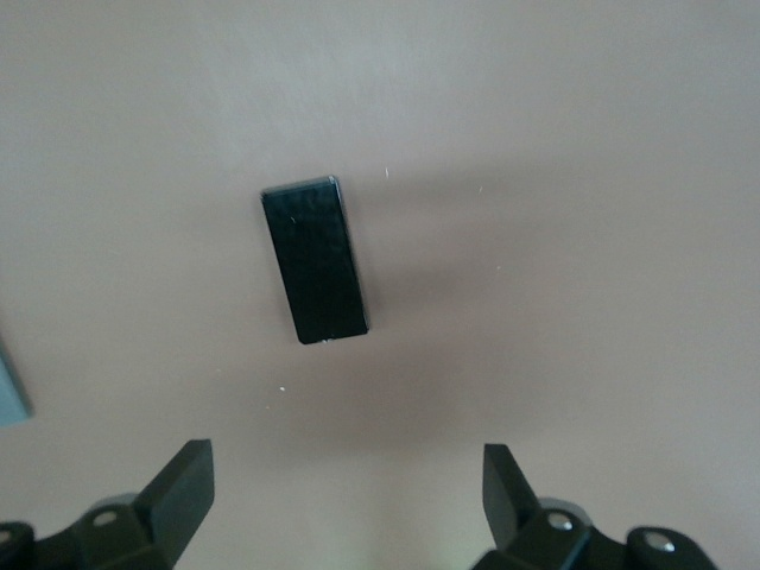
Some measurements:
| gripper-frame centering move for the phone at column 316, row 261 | Left: 49 millimeters and up: 52 millimeters |
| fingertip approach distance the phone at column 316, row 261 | 278 millimeters |
